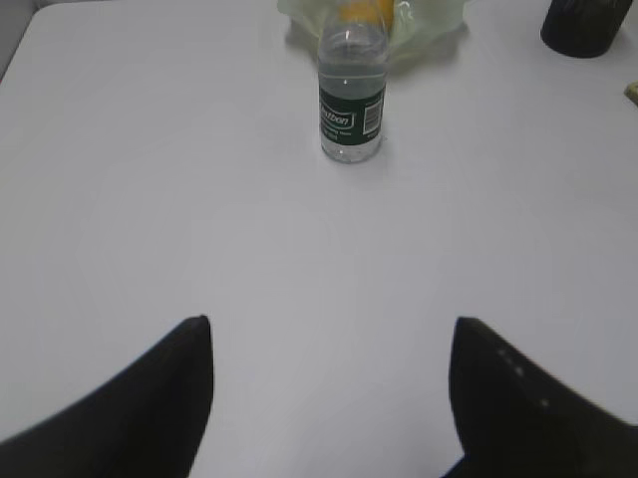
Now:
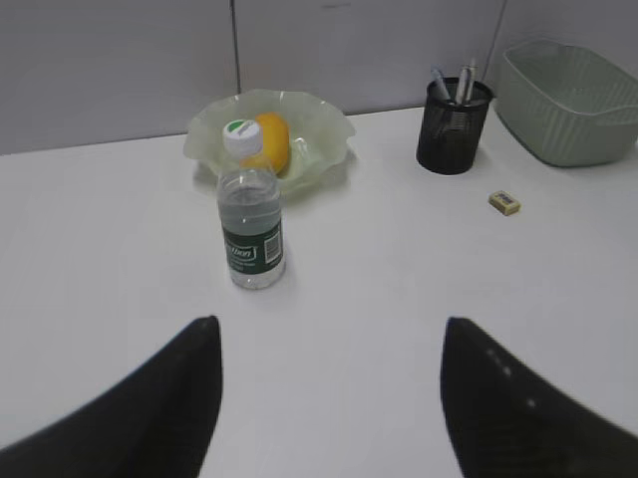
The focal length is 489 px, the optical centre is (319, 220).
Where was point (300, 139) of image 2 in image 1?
[405, 4]
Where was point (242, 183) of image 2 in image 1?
[348, 39]
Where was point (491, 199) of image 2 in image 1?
[630, 91]
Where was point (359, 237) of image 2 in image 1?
[464, 118]
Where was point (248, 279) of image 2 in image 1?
[340, 150]
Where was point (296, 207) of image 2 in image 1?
[396, 78]
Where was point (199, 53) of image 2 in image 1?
out of view
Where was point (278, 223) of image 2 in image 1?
[382, 89]
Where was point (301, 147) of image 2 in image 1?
[404, 14]
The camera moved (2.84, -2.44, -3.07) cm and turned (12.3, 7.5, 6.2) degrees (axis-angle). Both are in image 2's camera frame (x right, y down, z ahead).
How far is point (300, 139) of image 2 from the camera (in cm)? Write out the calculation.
Match in image 1: (405, 4)
Lens distortion: small
With the camera's turn undone = (405, 4) rotated by (-12.3, -7.5, -6.2) degrees = (320, 118)
Shift in y = 118 - 139 = -21 px
Pixels from centre = 118 - 220 = -102 px
Depth = (focal length · move down - pixels from centre · move ahead) / shift = (489 · (-2.44) - (-102) · (-3.07)) / (-21) = (-1193.16 - 313.14) / (-21) = -1506.3 / (-21) = 71.7 cm
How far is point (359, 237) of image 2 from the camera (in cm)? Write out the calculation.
Match in image 1: (464, 118)
Lens distortion: small
With the camera's turn undone = (464, 118) rotated by (-12.3, -7.5, -6.2) degrees = (388, 215)
Shift in x = 388 - 359 = 29 px
Pixels from centre = 388 - 319 = 69 px
Depth = (focal length · move right - pixels from centre · move ahead) / shift = (489 · 2.84 - 69 · (-3.07)) / 29 = (1388.76 - (-211.83)) / 29 = 1600.59 / 29 = 55.2 cm
